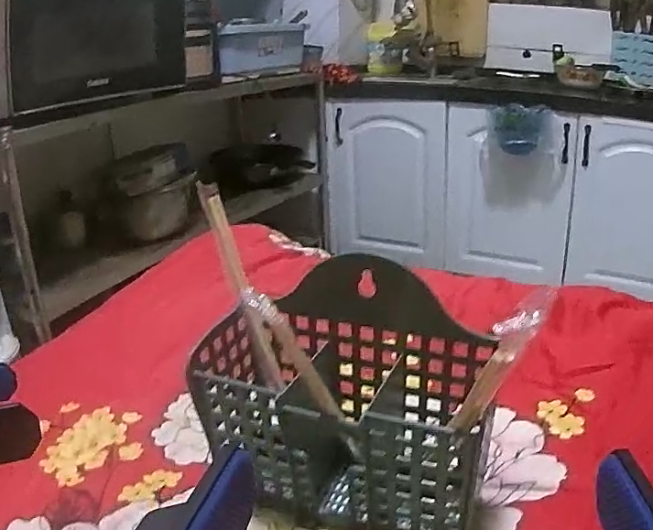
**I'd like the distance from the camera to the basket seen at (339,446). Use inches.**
12.4 inches

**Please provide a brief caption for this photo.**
Dark utensil caddy on a floral cloth

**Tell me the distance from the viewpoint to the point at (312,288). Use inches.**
14.0 inches

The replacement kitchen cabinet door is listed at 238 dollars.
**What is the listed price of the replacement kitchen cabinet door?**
238 dollars

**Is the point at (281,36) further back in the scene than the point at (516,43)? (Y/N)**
N

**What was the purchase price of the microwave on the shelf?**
The photo cannot show that.

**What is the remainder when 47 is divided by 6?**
The remainder is 5.

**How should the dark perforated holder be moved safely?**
Grip it firmly by its sides and keep it upright so that the sticks inside do not fall out.

